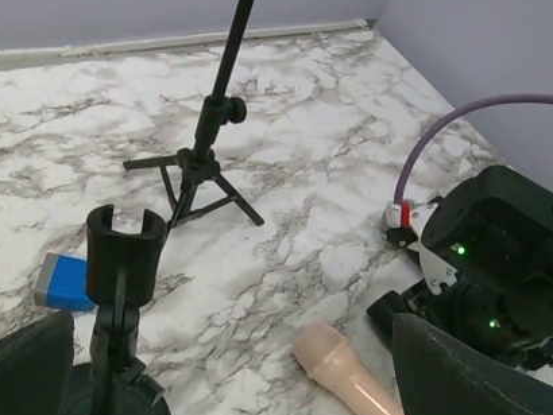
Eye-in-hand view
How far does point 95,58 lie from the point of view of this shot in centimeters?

66.6 cm

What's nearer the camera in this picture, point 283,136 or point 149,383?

point 149,383

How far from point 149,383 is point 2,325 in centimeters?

21.0 cm

